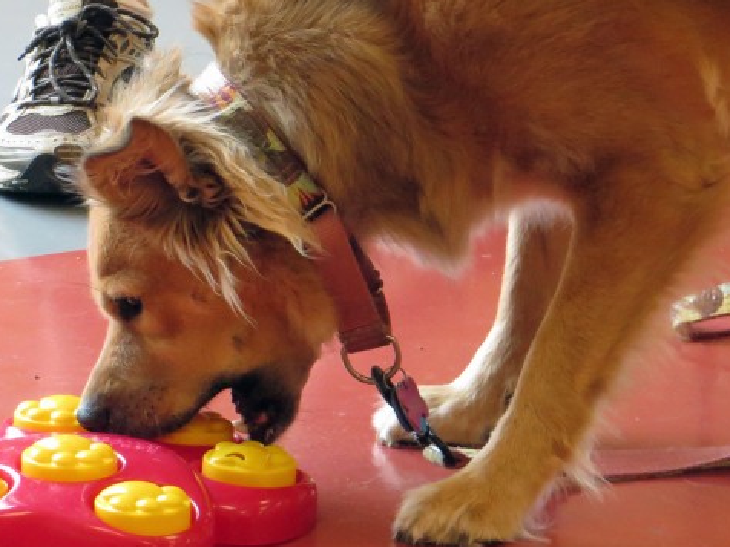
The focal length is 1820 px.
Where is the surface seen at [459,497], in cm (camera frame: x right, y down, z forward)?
(11, 26, 212)

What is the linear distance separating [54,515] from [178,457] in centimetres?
19

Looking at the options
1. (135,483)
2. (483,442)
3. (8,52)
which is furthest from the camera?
(8,52)

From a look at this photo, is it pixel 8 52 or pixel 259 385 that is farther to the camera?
pixel 8 52

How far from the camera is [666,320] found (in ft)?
7.35

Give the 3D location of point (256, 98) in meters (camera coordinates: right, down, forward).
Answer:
(-0.12, -0.20, 2.09)

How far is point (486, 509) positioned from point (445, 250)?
1.08 feet

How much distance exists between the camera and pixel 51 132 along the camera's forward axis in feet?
10.2

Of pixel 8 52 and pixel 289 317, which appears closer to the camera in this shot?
pixel 289 317

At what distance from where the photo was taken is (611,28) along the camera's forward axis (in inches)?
81.1

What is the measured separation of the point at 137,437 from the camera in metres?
2.17

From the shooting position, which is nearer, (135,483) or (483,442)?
(135,483)

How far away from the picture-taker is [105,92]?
311 cm

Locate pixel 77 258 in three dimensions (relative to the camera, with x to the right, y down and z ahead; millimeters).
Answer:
(-458, -25, 2914)

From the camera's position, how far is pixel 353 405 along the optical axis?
2496 mm

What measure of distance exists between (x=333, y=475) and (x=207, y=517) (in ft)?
0.99

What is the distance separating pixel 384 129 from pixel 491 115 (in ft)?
0.42

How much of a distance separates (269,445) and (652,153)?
1.90ft

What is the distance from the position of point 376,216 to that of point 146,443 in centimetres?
38

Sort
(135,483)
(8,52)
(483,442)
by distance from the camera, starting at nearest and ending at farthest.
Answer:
(135,483) → (483,442) → (8,52)

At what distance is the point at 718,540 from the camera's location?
2.10m

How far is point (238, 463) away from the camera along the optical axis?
2112 mm

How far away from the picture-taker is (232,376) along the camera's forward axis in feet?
7.17
